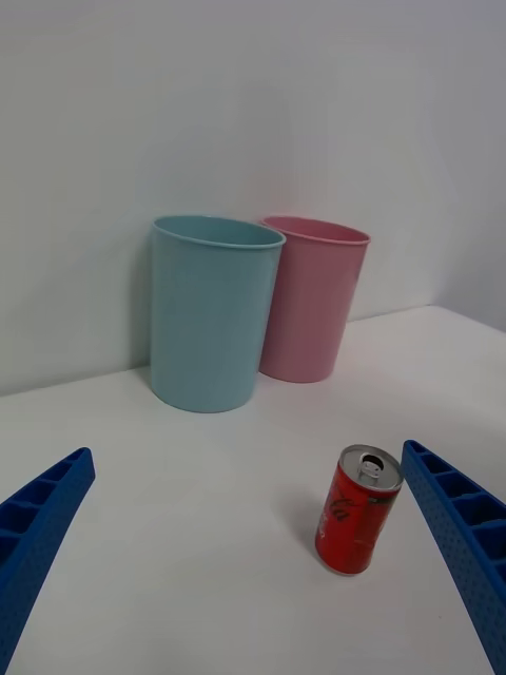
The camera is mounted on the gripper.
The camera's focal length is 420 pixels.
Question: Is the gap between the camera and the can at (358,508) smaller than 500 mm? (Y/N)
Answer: Y

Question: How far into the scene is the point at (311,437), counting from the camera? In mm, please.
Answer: ~523 mm

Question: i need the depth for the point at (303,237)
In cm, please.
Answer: ~54.0 cm

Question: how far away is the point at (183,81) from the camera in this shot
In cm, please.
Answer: ~48.9 cm

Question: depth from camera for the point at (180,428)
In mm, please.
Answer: ~505 mm

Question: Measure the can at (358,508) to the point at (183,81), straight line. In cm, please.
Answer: ~49.7 cm

